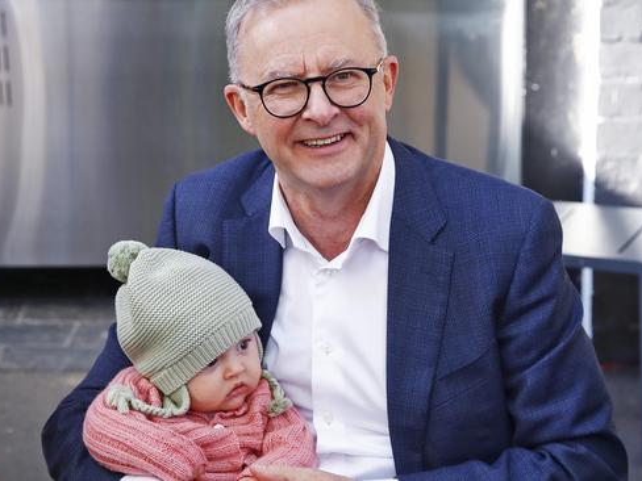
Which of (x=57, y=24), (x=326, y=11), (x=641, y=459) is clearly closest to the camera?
(x=326, y=11)

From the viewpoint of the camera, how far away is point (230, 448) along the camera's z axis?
2.12 metres

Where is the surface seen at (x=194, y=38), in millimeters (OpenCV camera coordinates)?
(-506, -805, 4988)

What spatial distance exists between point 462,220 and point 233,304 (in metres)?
0.42

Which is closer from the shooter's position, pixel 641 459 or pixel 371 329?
pixel 371 329

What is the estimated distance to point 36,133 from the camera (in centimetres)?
507

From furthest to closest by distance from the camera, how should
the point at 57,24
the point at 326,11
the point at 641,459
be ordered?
the point at 57,24
the point at 641,459
the point at 326,11

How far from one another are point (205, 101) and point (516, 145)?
49.1 inches

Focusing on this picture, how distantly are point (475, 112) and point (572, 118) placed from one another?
56 centimetres

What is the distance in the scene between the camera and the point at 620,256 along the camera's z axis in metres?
3.62

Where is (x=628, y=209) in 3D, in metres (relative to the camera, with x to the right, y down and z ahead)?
(1.02, -0.10, 4.19)

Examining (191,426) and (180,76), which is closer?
(191,426)

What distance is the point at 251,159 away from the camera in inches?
97.9

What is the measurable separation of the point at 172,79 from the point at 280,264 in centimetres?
286

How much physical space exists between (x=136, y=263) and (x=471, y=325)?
1.94ft

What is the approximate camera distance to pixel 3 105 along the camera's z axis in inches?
198

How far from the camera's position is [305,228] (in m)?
2.31

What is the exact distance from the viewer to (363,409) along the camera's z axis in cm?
223

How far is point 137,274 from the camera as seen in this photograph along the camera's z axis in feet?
7.12

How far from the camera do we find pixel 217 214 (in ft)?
7.78

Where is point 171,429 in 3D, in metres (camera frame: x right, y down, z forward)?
(-0.25, 0.31, 2.08)

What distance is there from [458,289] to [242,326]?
37 cm

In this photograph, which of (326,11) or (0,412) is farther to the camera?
(0,412)
